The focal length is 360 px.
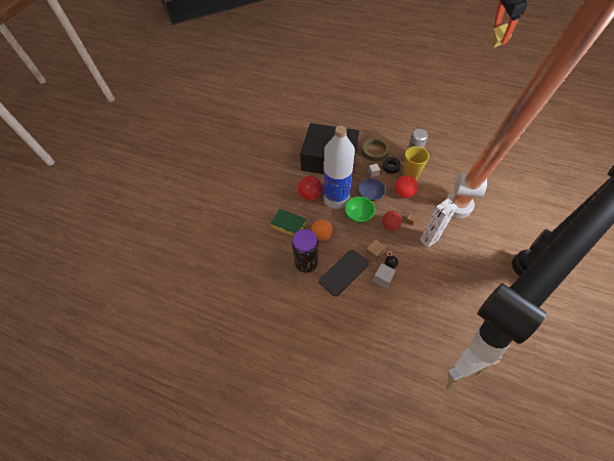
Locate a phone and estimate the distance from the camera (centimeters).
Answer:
(343,273), 107.9 centimeters

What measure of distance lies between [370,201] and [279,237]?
0.323m

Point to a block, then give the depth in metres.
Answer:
(375, 250), 1.077 metres

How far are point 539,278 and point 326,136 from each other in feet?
2.779

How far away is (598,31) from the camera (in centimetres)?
58.4

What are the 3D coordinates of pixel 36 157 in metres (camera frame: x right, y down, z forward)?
(-1.047, -0.283, 1.381)

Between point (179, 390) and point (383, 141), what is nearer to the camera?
point (179, 390)

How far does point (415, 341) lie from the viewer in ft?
3.198

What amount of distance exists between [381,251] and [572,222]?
502 mm

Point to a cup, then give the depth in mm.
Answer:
[417,157], 1230 mm

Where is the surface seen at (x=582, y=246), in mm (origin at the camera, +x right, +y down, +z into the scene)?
(474, 27, 616)

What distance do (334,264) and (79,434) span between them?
0.800 m

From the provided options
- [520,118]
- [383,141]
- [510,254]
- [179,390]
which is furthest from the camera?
[383,141]

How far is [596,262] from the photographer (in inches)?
42.53

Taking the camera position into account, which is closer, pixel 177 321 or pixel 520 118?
pixel 520 118

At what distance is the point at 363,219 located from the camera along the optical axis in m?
1.179

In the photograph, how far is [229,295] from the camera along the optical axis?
1061mm

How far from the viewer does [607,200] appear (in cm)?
65.1

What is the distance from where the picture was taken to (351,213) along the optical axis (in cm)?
119.5

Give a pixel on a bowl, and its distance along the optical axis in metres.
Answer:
(371, 189), 1.246 metres

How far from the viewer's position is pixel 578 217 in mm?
653
